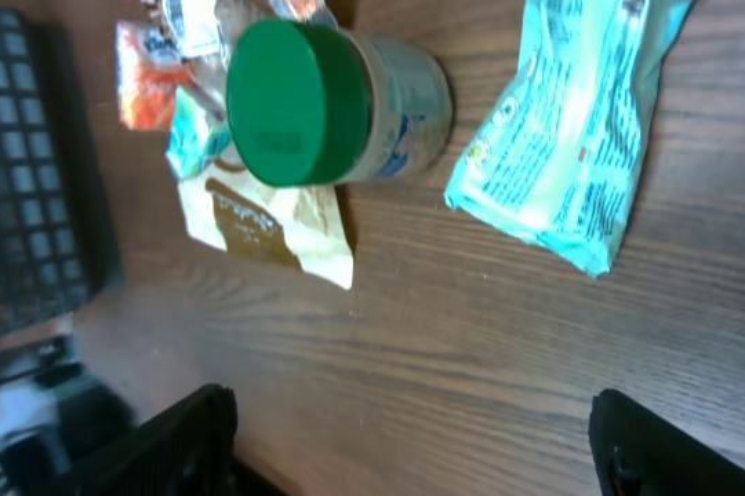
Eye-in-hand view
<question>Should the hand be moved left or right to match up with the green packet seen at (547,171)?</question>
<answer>Right, judging by the image.</answer>
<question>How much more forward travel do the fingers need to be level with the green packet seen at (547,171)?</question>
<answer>I'd say 9.5 centimetres.</answer>
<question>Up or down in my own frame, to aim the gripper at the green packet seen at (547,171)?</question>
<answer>Move the gripper up.</answer>
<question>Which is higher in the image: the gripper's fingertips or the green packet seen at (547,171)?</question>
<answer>In the image, the green packet seen at (547,171) appears higher than the gripper's fingertips.</answer>
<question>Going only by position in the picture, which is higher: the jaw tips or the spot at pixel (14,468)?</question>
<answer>The jaw tips are higher in the picture.</answer>
